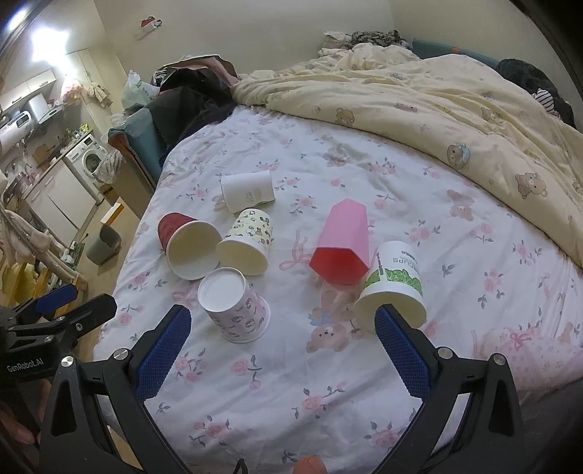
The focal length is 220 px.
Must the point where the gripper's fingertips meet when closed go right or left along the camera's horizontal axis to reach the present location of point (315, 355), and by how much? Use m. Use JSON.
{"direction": "right", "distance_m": 0.033}

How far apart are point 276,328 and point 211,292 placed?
0.281 ft

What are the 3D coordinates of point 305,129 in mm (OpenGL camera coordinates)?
(61, 299, -541)

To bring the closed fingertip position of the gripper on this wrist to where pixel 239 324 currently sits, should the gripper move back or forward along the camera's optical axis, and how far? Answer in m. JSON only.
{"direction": "forward", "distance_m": 0.089}

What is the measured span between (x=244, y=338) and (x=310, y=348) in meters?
0.076

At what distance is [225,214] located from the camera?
398 mm

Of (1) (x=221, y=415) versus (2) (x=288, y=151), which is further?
(2) (x=288, y=151)

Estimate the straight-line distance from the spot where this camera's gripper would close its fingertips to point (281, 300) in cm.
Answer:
14.5

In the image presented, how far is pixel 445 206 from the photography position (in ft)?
0.902

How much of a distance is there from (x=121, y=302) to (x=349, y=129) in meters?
0.603

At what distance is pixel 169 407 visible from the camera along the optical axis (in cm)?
18.6

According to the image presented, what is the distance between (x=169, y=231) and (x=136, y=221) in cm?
150.5

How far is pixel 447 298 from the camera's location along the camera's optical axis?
0.655 ft

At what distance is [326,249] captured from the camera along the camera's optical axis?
230mm

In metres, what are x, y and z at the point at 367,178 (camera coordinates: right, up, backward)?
(0.151, 0.114, -0.368)

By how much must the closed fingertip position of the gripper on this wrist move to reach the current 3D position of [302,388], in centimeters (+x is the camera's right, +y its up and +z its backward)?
(1.9, -10.7, -5.7)

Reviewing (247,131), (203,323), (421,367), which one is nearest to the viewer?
(421,367)

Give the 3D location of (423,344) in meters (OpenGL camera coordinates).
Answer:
(0.056, -0.041, -0.070)

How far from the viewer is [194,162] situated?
1.825 feet

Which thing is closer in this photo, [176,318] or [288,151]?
[176,318]

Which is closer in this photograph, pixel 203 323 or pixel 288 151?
pixel 203 323

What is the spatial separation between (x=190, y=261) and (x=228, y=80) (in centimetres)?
117.3

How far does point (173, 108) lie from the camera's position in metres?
0.690

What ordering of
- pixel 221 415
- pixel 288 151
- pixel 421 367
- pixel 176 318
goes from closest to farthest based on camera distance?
pixel 421 367, pixel 176 318, pixel 221 415, pixel 288 151

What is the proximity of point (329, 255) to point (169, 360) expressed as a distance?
0.615ft

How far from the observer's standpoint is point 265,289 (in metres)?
0.286

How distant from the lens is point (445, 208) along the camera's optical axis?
0.273 metres
